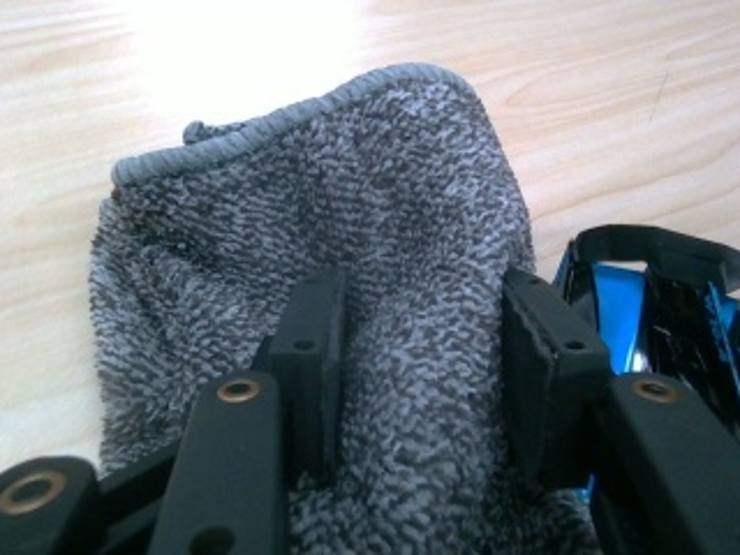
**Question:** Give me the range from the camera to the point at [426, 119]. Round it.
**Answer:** Around 0.09 m

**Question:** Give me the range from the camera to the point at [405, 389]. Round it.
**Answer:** Around 0.08 m

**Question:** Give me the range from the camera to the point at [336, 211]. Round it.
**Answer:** Around 0.09 m

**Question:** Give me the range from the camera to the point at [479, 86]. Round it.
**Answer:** Around 0.20 m

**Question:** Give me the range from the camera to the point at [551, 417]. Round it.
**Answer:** Around 0.07 m

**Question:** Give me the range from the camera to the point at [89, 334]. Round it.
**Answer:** Around 0.12 m

